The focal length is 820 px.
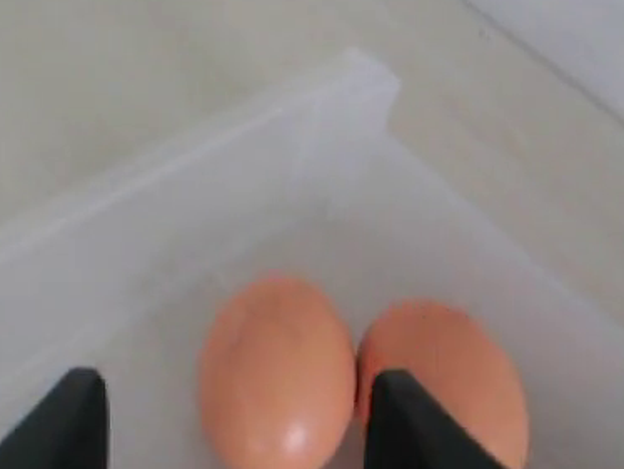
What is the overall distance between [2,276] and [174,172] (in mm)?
54

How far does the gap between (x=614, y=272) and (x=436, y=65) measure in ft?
0.416

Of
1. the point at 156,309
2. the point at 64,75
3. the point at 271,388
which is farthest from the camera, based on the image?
the point at 64,75

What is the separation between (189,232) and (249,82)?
0.402ft

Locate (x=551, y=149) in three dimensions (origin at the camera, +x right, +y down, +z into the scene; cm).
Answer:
(10.2, -3.7, 36.3)

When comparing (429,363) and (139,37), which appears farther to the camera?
(139,37)

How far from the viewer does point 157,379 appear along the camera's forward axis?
26.1 cm

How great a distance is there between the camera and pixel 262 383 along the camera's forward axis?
21.5 centimetres

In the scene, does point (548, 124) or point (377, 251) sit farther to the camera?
point (548, 124)

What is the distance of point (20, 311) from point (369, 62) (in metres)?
0.214

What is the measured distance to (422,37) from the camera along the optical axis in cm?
40.0

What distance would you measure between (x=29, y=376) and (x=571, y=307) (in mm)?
191

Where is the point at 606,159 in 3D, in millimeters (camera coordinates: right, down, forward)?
(126, -32, 364)

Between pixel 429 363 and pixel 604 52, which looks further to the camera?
pixel 604 52

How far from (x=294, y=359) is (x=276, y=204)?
8.9 centimetres

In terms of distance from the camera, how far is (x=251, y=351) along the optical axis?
219 millimetres

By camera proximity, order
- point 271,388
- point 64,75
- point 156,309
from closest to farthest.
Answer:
point 271,388 < point 156,309 < point 64,75

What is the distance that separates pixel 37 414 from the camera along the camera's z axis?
0.320 feet

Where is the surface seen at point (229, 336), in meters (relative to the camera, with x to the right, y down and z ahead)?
(-0.023, 0.028, 0.224)

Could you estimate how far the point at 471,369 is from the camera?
22.9cm

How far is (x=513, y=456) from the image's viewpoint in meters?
0.222

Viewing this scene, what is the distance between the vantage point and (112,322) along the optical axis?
26.9cm

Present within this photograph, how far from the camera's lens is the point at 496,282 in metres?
0.310
